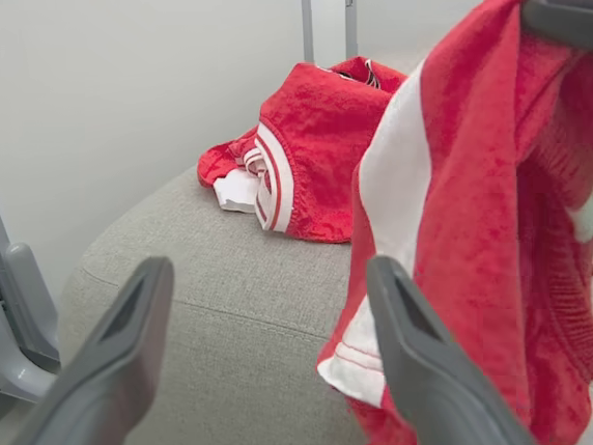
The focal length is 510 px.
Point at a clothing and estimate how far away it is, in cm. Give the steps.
Pixel: (300, 150)
Edge pixels: (264, 228), (319, 67)
Size in the image = sqrt((319 - 264)**2 + (228 - 67)**2) = 170 px
Real size ~ 13.2 cm
Distance = focal length * real size / size in the image = 510 * 13.2 / 170 = 39.6 cm
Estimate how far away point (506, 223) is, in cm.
14.4
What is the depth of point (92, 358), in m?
0.079
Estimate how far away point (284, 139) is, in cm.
39.9
